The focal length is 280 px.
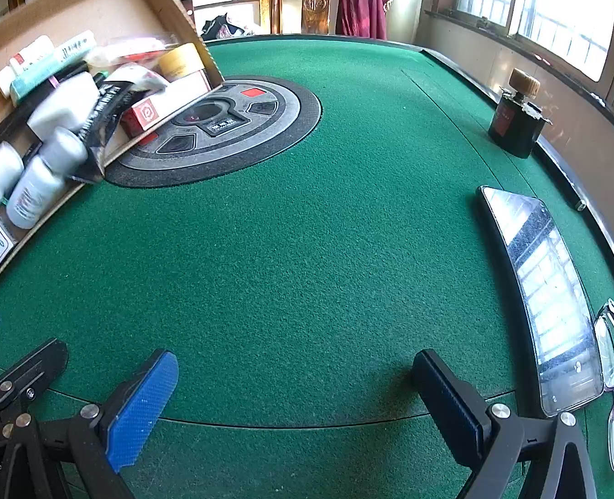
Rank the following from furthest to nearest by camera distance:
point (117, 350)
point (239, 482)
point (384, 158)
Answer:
point (384, 158) → point (117, 350) → point (239, 482)

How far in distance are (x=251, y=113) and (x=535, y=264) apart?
0.264m

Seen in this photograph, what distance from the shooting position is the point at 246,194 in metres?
0.173

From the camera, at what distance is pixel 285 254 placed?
14.6 centimetres

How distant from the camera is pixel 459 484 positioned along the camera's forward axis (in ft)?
0.249

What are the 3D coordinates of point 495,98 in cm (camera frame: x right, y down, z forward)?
(31.1, -25.4, 33.7)

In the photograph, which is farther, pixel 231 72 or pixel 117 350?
pixel 231 72

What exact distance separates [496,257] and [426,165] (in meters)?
0.092

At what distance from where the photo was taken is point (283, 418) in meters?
0.097

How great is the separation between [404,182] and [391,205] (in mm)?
29

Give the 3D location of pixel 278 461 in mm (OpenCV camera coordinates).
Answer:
(-10, 82, 86)

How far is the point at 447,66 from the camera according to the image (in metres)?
0.431

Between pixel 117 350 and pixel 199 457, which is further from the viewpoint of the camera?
pixel 117 350

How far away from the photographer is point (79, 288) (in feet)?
0.416

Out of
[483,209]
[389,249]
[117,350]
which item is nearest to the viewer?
[117,350]

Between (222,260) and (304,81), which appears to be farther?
(304,81)

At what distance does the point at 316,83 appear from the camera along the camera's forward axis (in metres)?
0.300

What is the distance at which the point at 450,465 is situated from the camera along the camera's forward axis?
82 millimetres

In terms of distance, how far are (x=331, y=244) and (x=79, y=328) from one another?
150mm

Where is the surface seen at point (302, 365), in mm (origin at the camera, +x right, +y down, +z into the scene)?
(-2, 49, 112)

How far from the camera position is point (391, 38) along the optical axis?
1450mm

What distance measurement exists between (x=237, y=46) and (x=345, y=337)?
1.929ft

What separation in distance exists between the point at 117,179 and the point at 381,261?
8.23 inches
